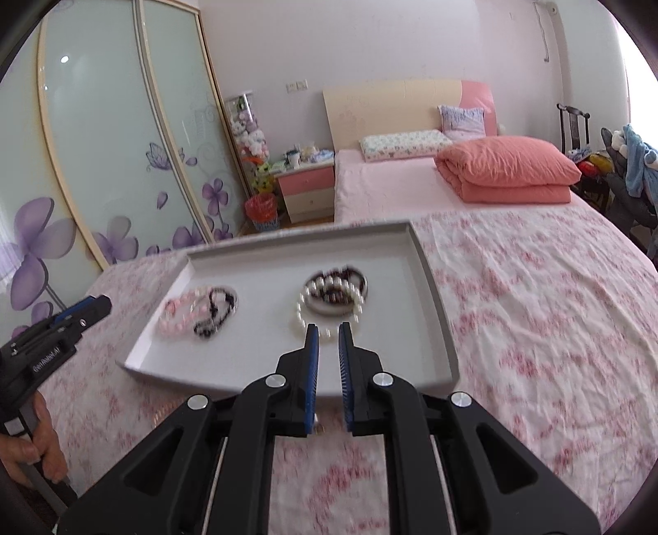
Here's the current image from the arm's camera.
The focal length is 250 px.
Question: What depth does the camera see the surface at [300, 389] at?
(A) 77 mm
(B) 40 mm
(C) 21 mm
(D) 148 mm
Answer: (A)

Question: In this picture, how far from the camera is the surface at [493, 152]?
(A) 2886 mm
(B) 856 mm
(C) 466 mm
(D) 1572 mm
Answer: (B)

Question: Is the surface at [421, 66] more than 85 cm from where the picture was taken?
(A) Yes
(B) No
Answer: (A)

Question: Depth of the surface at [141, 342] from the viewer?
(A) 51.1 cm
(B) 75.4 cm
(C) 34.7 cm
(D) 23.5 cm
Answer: (D)

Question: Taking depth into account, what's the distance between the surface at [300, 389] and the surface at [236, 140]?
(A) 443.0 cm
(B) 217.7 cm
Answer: (B)

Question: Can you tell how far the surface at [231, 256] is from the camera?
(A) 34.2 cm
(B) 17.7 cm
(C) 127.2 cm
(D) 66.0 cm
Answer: (A)

